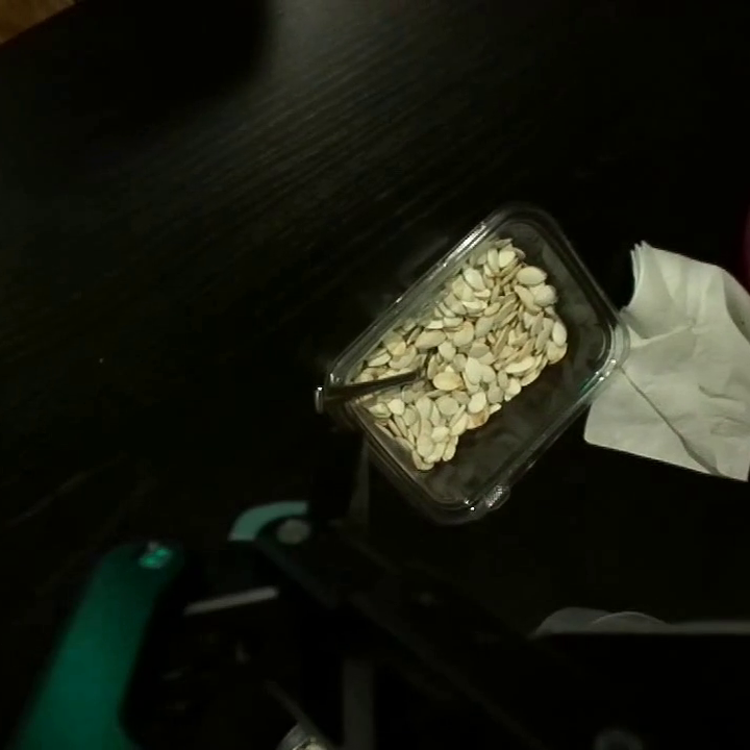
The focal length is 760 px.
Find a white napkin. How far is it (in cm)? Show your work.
Location: (680, 404)
Opposite edges: (664, 460), (717, 267)
Span in the image = sqrt((717 - 664)^2 + (460 - 267)^2) = 200 px
Physical span: about 15.5 cm
Depth = focal length * physical span / span in the image = 760 * 15.5 / 200 = 58.9 cm
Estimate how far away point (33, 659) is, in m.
0.460
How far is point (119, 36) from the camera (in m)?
0.424
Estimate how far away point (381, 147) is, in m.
0.485
